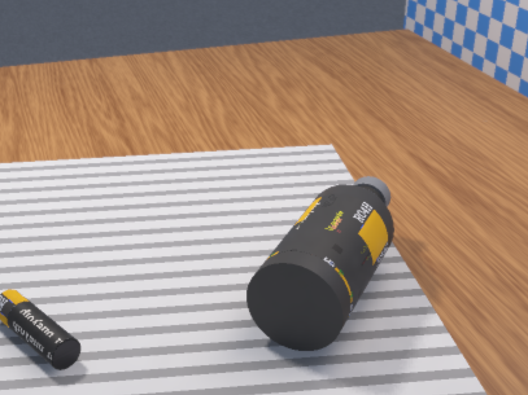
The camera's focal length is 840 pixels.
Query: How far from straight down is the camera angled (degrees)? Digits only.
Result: 63
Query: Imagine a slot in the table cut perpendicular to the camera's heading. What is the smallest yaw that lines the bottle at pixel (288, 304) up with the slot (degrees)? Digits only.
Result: 68
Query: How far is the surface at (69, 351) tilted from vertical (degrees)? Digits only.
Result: 0
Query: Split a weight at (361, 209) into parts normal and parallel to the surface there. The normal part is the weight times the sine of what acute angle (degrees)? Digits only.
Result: 65
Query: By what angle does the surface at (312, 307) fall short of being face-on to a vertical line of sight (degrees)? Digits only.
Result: 90
